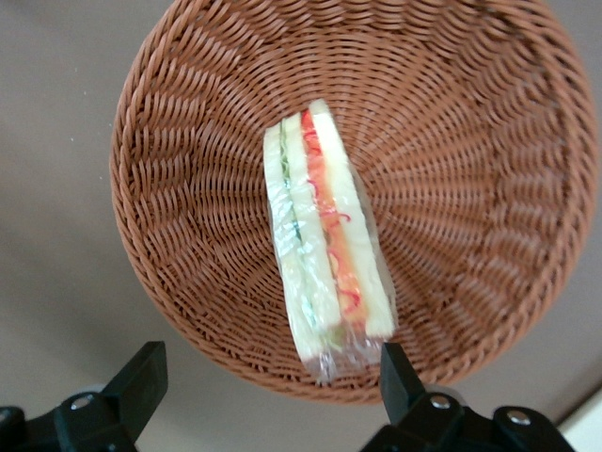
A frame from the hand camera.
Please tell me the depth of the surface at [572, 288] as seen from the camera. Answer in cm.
26.9cm.
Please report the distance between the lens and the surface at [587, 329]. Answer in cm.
27.5cm.
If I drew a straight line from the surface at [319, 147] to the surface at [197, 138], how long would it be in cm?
10.9cm.
